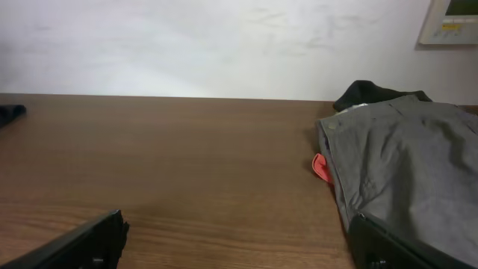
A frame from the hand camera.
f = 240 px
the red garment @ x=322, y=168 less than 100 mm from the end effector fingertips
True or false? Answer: False.
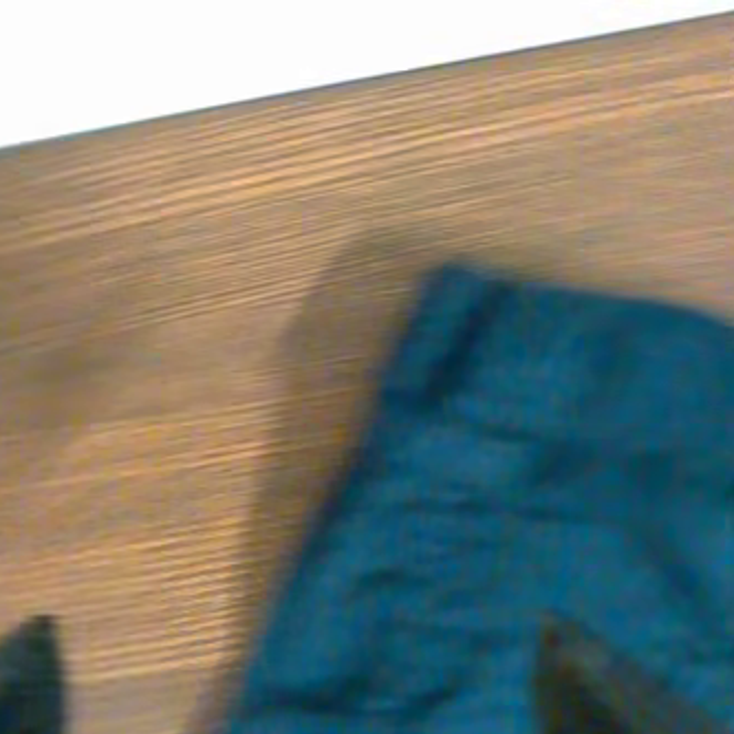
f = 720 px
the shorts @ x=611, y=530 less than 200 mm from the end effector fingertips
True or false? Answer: True.
